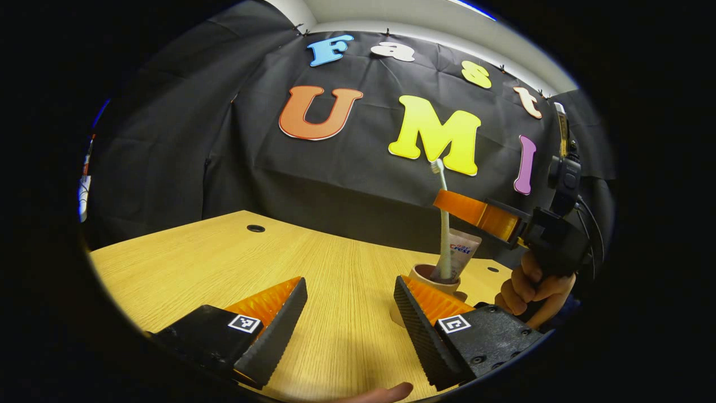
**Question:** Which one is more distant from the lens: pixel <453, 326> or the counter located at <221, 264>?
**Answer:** the counter located at <221, 264>

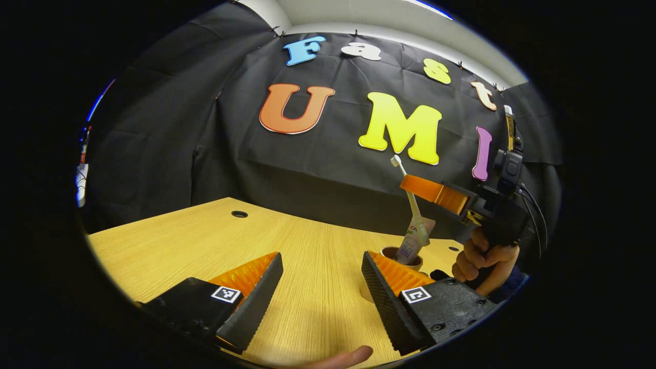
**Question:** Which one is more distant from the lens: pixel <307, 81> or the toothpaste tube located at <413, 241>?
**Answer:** pixel <307, 81>

